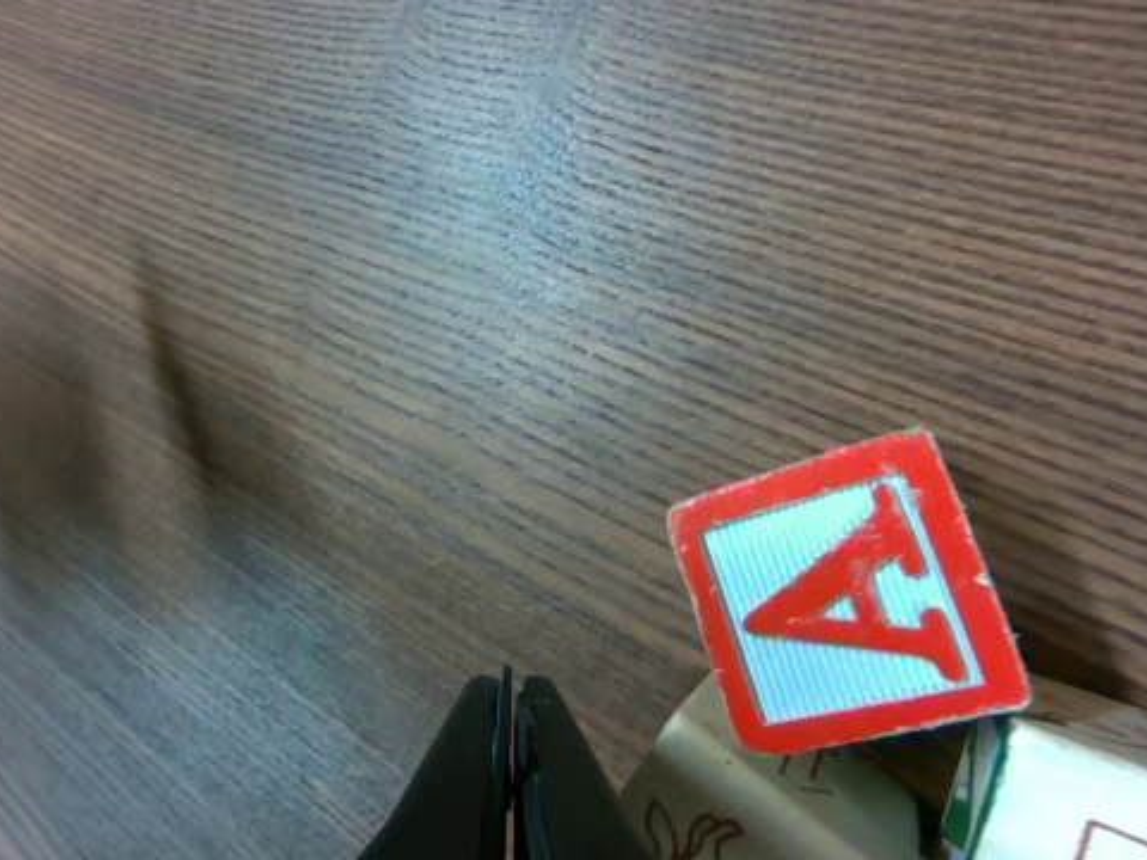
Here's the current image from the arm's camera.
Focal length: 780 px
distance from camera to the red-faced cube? 8.1 cm
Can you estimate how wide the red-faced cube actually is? 2.9 cm
